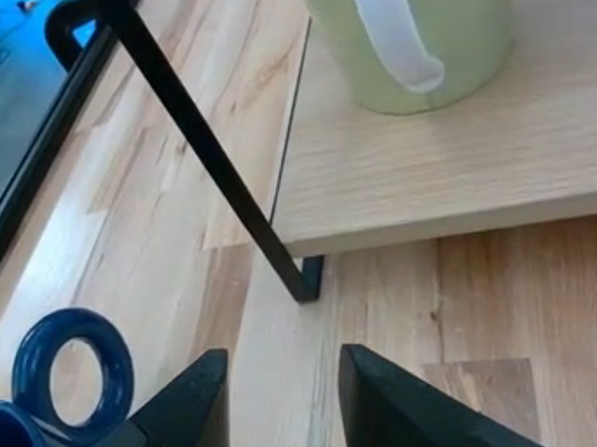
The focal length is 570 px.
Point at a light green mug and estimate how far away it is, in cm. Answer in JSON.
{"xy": [404, 34], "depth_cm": 18.8}
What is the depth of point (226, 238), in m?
0.340
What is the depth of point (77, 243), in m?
0.409
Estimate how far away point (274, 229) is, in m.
0.256
